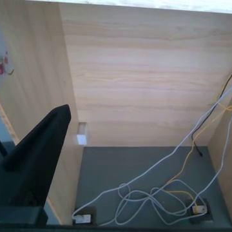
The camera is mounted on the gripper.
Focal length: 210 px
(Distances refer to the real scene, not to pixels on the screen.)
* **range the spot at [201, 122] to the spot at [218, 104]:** 0.13 m
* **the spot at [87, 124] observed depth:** 1.05 m
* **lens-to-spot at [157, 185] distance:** 1.04 m
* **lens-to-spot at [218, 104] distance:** 0.97 m
